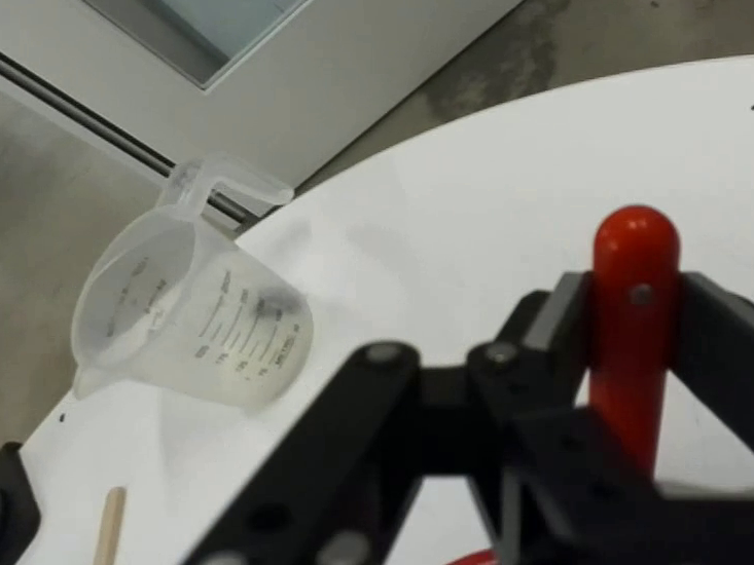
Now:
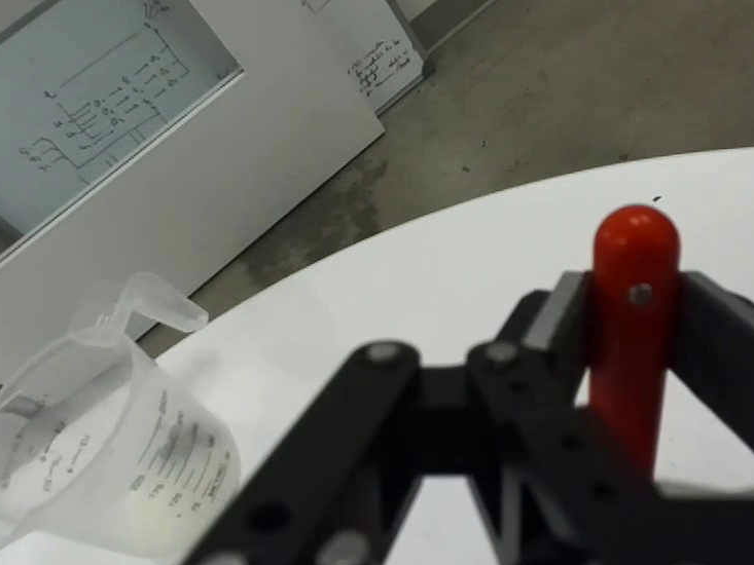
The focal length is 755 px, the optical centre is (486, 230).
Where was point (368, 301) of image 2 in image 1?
[445, 188]
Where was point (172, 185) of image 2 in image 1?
[358, 15]
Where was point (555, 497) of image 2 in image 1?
on the gripper
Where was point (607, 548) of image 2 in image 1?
on the gripper
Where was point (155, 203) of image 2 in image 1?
[344, 33]
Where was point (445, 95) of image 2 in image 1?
out of view
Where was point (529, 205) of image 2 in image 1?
[617, 97]
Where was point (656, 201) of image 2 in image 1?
out of view
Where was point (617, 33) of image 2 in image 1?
out of view
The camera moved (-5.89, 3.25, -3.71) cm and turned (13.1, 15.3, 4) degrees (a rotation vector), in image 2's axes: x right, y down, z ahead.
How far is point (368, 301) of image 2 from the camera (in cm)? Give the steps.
Match in image 1: (445, 188)
Lens distortion: small
Corrected for the turn = (445, 188) rotated by (-13.1, -15.3, -4) degrees = (235, 376)
Disparity in x = 235 - 368 = -133 px
Pixels from centre = 235 - 486 = -251 px
Depth = (focal length * move right - pixels from centre * move ahead) / disparity = (755 * (-5.89) - (-251) * (-3.71)) / (-133) = (-4446.95 - 931.21) / (-133) = -5378.16 / (-133) = 40.4 cm
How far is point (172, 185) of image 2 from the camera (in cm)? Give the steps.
Match in image 1: (358, 15)
Lens distortion: small
Corrected for the turn = (358, 15) rotated by (-13.1, -15.3, -4) degrees = (134, 201)
Disparity in x = 134 - 172 = -38 px
Pixels from centre = 134 - 486 = -352 px
Depth = (focal length * move right - pixels from centre * move ahead) / disparity = (755 * (-5.89) - (-352) * (-3.71)) / (-38) = (-4446.95 - 1305.92) / (-38) = -5752.87 / (-38) = 151.4 cm
